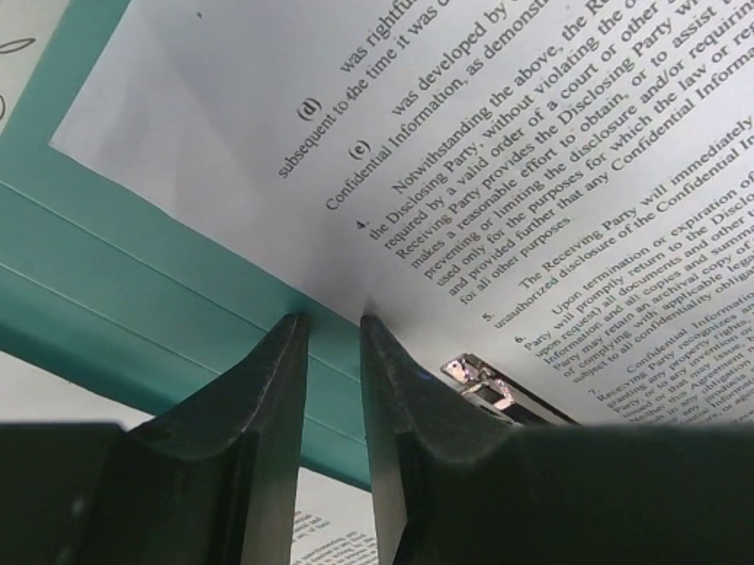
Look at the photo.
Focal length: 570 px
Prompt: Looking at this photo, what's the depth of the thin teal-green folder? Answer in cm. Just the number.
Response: 13.7

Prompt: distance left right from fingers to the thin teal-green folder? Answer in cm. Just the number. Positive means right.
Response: -6.6

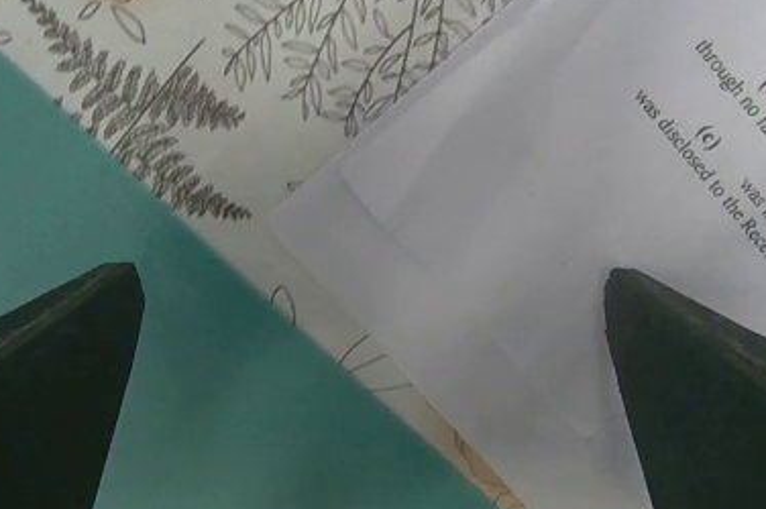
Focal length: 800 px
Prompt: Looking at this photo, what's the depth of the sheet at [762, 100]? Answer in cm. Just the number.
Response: 14.0

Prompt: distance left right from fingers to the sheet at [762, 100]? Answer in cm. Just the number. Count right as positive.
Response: +6.9

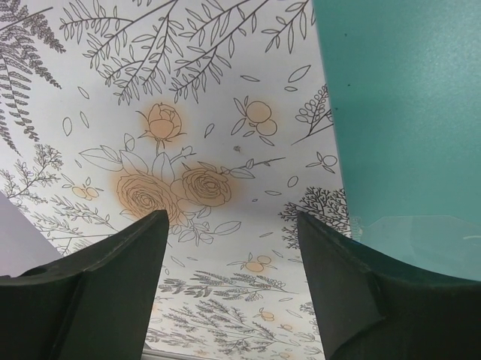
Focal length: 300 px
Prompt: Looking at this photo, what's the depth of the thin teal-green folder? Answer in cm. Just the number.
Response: 9.5

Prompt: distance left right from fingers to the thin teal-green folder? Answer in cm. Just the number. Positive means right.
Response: +5.6

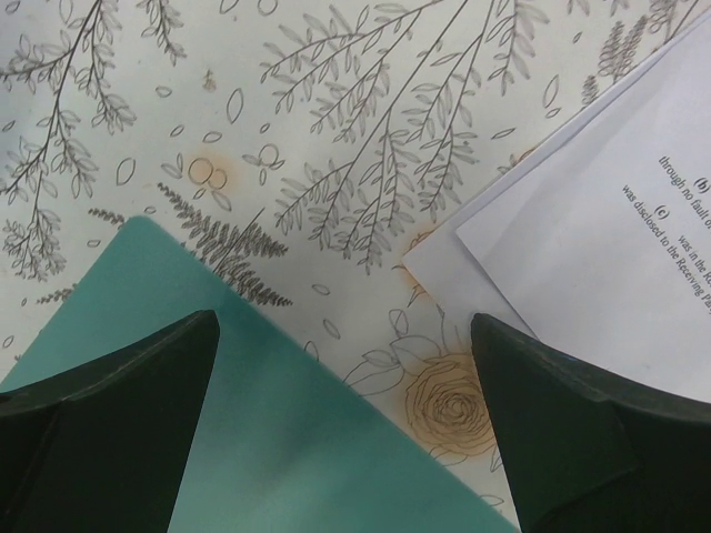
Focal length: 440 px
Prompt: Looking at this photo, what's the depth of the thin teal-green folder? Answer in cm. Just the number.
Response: 17.2

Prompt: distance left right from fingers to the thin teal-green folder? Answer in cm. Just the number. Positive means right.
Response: -2.0

